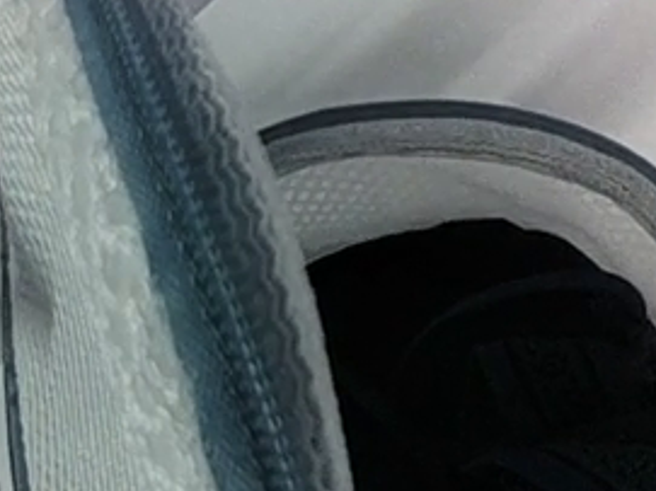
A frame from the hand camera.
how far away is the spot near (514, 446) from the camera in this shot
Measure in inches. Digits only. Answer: 7.0
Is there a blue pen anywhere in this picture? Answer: No, there is no blue pen in view.
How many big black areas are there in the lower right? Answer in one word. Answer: One
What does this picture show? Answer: It is a close-up of pale, textured fabric with a blue-grey stitched or zipper-like strip running down it, next to a curved, light-coloured rim around a very dark area.
